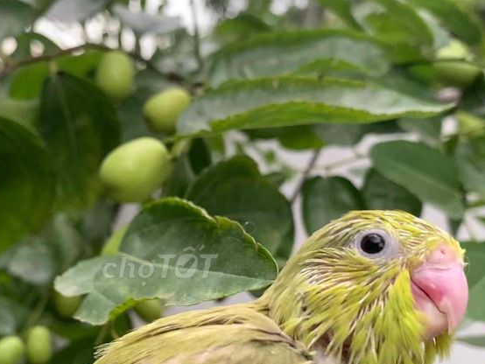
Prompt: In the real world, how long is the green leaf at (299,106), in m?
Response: About 0.073 m.

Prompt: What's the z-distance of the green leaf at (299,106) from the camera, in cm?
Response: The green leaf at (299,106) sits about 21.1 cm away.

